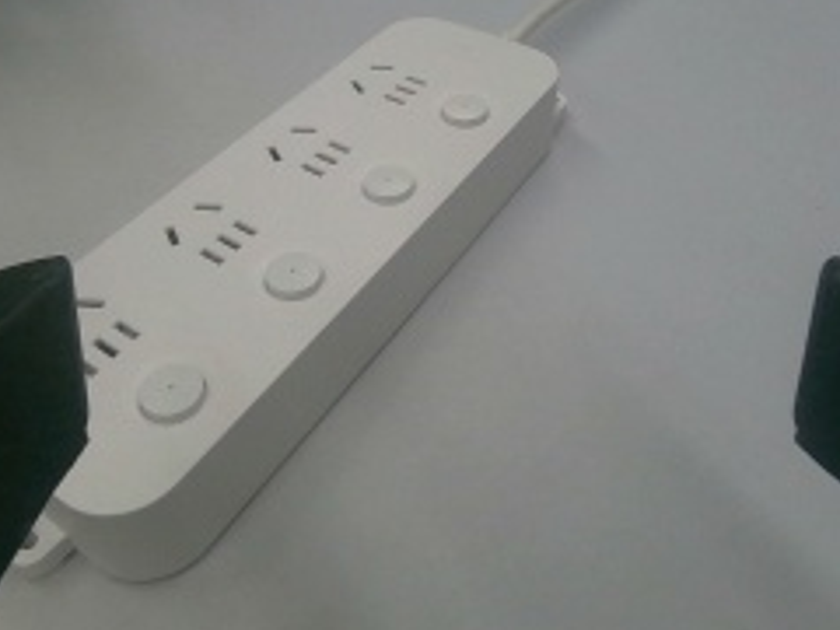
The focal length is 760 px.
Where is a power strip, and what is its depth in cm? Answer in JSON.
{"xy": [253, 288], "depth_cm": 18.7}
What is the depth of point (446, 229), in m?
0.217
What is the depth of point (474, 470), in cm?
18.5
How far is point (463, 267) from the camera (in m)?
0.234
